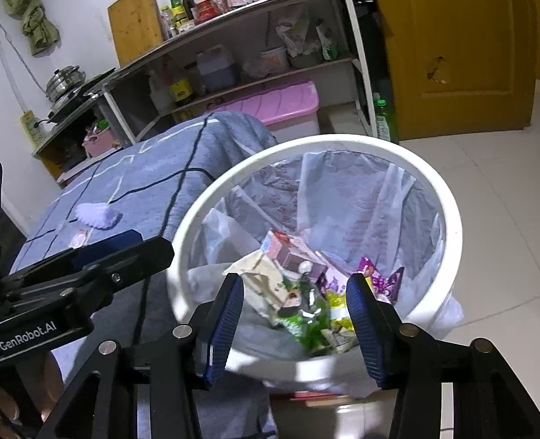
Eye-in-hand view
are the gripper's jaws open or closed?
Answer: they're open
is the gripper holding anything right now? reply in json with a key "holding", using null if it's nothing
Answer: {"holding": null}
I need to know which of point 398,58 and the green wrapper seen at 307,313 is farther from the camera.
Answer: Point 398,58
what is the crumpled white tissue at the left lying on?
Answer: the blue-grey cloth
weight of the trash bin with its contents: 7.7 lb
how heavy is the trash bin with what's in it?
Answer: 7.7 lb
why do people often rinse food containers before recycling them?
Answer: leftover food can contaminate other recyclables and attract pests.
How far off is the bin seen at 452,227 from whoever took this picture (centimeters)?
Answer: Around 15cm
